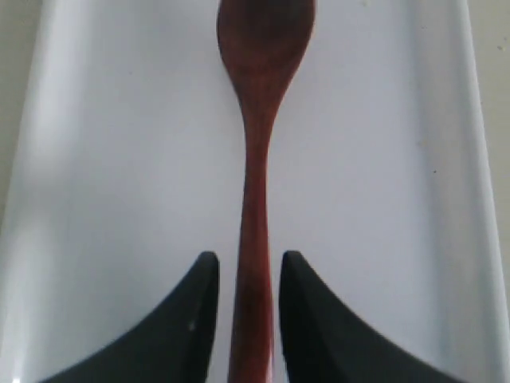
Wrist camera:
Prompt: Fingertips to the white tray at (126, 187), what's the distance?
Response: 7.4 cm.

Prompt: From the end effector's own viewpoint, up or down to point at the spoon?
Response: Up.

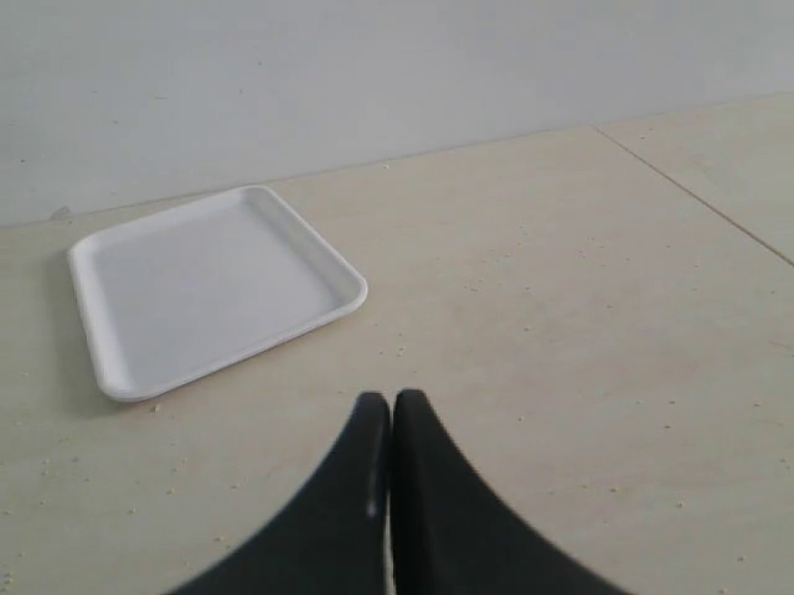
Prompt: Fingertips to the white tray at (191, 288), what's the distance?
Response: 42.2 cm.

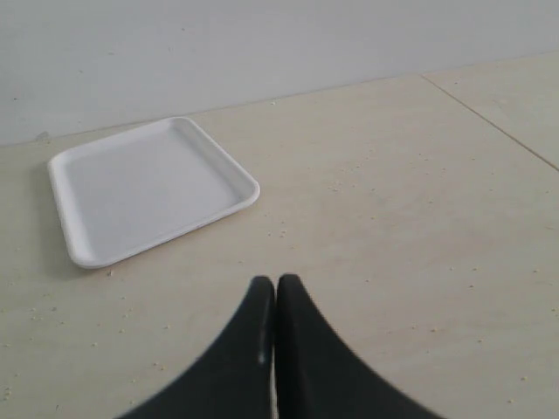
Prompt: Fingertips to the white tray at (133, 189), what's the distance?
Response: 42.0 cm.

